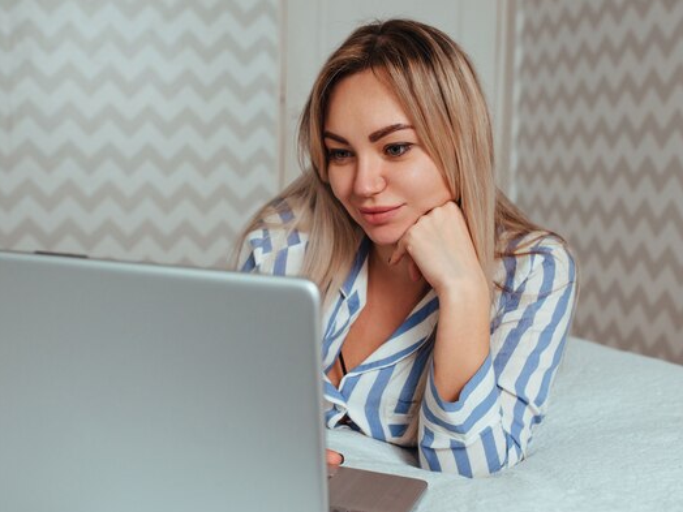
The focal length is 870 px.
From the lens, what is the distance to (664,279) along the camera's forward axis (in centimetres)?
236

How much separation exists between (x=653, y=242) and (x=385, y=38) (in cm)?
145

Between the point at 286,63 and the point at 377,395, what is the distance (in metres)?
2.13

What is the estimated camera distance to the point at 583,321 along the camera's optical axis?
109 inches

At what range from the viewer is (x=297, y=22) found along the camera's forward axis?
10.2ft

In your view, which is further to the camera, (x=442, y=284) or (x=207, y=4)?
(x=207, y=4)

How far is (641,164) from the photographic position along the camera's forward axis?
8.02 feet

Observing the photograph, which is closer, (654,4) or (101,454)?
(101,454)

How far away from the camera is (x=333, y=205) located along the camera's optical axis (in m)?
1.36

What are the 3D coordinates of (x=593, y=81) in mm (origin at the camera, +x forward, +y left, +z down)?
(2665, -771, -534)

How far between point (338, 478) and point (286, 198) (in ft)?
2.31

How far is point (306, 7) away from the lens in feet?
10.2

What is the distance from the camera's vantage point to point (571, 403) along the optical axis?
1.26 m

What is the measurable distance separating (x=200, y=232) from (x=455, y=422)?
2262mm

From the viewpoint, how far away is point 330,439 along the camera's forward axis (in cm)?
113

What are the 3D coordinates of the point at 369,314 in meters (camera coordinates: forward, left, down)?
(1.34, -0.04, 0.09)

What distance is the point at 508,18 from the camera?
3.15 metres

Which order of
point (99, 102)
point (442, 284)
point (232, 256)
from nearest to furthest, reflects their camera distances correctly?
1. point (442, 284)
2. point (232, 256)
3. point (99, 102)

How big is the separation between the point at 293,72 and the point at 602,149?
1.14 metres

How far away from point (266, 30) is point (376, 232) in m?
2.12

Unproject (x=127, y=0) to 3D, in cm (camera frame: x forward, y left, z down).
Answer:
(305, 75, -89)

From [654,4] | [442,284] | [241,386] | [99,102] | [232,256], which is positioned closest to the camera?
[241,386]
